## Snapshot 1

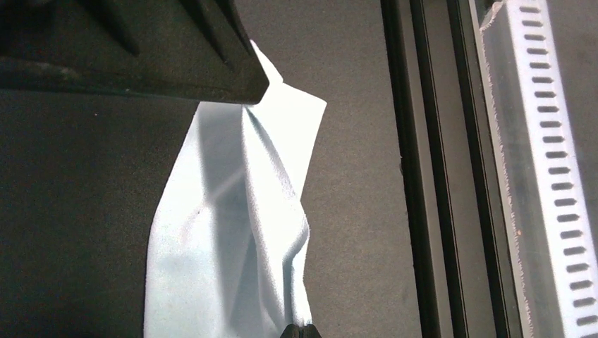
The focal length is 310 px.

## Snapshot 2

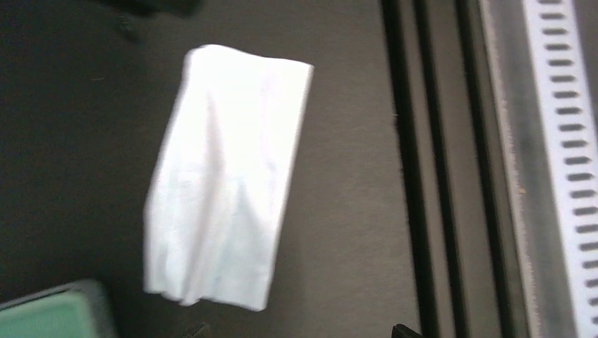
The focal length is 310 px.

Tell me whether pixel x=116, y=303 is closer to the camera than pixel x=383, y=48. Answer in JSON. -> {"value": true}
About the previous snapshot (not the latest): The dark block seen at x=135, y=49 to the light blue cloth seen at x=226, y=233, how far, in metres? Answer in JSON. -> {"value_m": 0.102}
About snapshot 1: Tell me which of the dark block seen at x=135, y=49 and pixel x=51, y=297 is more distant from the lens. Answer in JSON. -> {"value": "pixel x=51, y=297"}
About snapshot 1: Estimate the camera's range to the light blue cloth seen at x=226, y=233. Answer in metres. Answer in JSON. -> {"value_m": 0.155}
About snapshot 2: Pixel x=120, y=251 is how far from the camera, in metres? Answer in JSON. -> {"value_m": 0.154}
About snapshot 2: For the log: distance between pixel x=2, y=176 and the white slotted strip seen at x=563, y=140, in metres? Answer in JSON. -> {"value_m": 0.321}
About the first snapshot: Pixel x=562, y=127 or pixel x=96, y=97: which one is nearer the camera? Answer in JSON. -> {"value": "pixel x=96, y=97"}
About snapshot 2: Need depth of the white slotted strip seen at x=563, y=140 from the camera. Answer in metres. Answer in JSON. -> {"value_m": 0.196}
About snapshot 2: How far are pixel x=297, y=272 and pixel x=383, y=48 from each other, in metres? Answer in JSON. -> {"value_m": 0.141}
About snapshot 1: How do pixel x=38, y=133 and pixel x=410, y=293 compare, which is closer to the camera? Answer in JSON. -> {"value": "pixel x=38, y=133"}
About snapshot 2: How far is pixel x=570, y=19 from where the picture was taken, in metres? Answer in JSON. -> {"value_m": 0.206}
